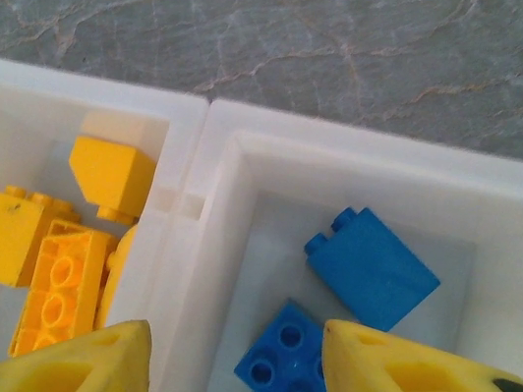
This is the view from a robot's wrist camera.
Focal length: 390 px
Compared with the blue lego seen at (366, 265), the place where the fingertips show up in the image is lower.
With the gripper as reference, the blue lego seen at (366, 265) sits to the right.
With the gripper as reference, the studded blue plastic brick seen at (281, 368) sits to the right.
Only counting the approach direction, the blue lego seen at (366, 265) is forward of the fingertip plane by 0.05 m.
